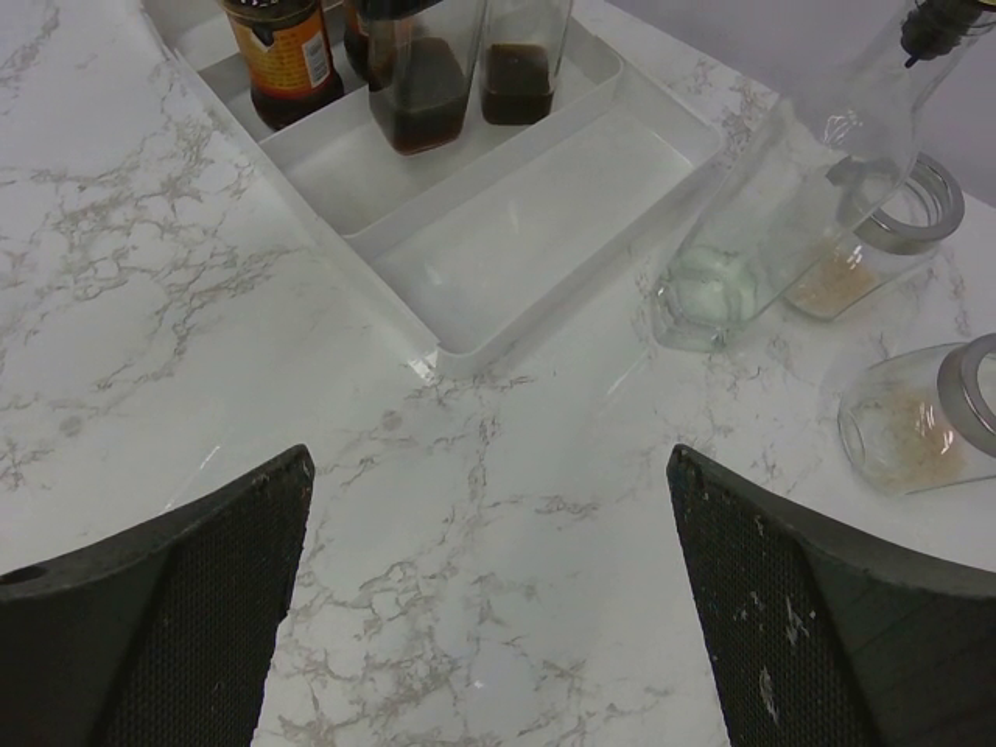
**Question:** Depth of the white tray located at (478, 229) from the viewer? Roughly is fine.
**Answer:** 44 cm

**Question:** From the wrist camera, does the jar located at (918, 420) show up left or right of the gripper?
**Answer:** right

**Question:** How far is the jar located at (918, 420) beyond where the jaws currently end, along the gripper axis? Roughly is fine.
**Answer:** 11 cm

